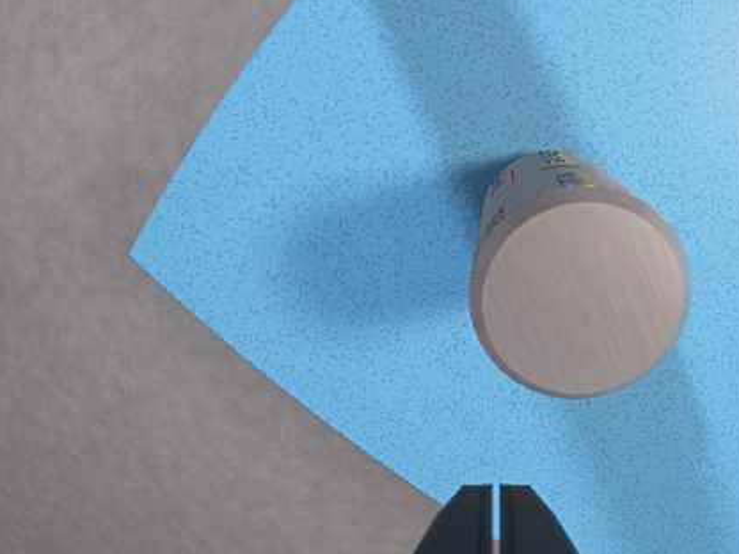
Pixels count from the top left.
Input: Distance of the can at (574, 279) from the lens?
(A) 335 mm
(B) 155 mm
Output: B
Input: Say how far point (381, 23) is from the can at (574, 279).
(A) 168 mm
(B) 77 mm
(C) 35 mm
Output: A
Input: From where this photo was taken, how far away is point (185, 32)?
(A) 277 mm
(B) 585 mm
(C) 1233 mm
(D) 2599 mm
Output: C
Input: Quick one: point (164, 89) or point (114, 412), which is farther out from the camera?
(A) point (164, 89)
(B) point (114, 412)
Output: B
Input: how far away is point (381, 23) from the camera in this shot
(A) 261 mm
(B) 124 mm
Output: A
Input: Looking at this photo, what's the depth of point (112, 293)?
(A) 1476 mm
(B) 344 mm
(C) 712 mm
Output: A
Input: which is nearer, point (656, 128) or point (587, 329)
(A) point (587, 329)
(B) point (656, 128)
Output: A
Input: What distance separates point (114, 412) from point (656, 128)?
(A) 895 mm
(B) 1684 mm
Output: B
